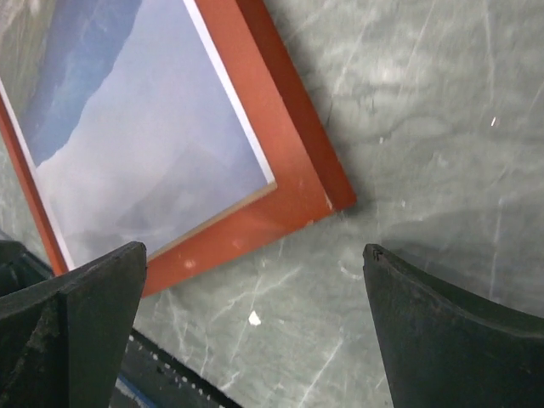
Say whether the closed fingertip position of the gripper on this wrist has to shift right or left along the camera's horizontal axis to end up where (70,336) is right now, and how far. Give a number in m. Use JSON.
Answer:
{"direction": "left", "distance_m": 0.043}

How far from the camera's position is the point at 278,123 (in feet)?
0.515

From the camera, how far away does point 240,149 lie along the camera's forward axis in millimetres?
183

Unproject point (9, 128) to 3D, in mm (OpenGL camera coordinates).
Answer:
(-269, 77, -371)

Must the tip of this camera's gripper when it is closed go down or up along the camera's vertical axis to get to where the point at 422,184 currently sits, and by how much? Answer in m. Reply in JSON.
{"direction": "up", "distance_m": 0.025}

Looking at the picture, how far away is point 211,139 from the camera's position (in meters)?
0.196

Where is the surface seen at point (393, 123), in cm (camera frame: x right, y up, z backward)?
(4.6, 3.0, -14.0)

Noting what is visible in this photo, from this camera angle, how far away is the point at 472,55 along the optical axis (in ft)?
0.389

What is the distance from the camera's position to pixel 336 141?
0.157 meters

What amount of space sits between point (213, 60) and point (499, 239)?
0.145 m

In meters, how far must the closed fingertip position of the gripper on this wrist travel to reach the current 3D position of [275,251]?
0.045

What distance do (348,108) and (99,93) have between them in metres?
0.190

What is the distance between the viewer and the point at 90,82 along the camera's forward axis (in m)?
0.260

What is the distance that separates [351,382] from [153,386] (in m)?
0.213

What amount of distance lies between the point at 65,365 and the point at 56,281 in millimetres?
22

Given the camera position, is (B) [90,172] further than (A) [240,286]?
Yes

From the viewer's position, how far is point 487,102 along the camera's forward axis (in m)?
0.119

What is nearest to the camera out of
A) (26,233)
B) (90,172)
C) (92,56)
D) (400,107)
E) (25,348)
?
(25,348)

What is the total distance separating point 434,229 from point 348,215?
36 mm

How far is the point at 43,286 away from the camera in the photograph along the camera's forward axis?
93 millimetres

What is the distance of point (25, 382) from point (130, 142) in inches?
7.55

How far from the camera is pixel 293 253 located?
18.6 cm

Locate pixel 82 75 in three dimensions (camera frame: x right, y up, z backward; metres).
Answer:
(-0.138, 0.094, -0.265)

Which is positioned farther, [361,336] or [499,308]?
[361,336]

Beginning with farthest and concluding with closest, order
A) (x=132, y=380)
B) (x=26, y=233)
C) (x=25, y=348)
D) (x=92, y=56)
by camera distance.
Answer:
(x=26, y=233), (x=132, y=380), (x=92, y=56), (x=25, y=348)

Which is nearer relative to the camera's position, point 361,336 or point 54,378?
point 54,378

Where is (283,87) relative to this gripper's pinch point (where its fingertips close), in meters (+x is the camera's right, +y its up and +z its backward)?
(0.012, 0.067, -0.005)
